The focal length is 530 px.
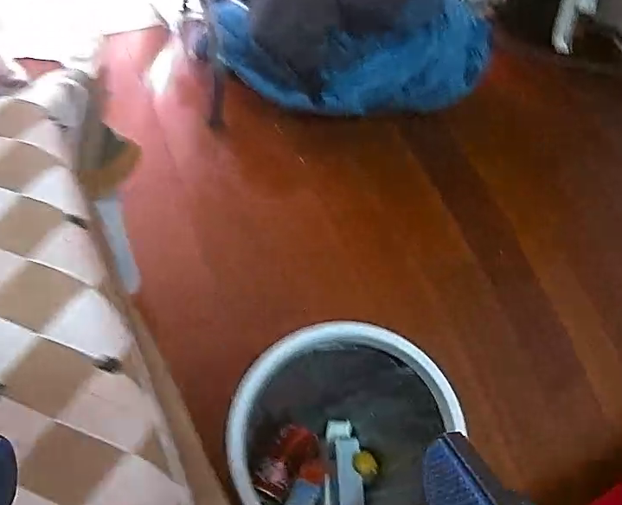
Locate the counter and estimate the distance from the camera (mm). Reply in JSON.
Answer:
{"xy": [6, 392], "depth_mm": 283}

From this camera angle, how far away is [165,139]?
0.97 m

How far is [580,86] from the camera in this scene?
1452mm

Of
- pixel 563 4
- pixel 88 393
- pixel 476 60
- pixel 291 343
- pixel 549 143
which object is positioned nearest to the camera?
pixel 88 393

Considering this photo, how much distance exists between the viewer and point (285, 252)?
35.50 inches

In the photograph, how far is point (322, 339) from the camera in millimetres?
537

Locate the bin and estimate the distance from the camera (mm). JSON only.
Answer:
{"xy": [345, 444], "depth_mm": 666}

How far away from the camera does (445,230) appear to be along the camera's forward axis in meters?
1.01

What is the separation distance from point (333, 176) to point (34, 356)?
0.78 metres

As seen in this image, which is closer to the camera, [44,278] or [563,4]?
[44,278]

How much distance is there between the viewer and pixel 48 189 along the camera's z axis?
36.5 cm

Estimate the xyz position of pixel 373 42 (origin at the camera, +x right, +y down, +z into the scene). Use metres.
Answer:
(0.128, -0.394, 0.943)

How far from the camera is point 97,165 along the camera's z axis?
0.55 meters

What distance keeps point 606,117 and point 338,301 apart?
1.14 meters

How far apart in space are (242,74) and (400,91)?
309 mm

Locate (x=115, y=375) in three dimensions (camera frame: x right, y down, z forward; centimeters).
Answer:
(-12.3, 7.8, 31.3)

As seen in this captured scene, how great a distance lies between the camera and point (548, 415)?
2.806 ft

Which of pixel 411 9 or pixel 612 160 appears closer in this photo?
pixel 411 9

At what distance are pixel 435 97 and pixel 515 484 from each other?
0.77 m
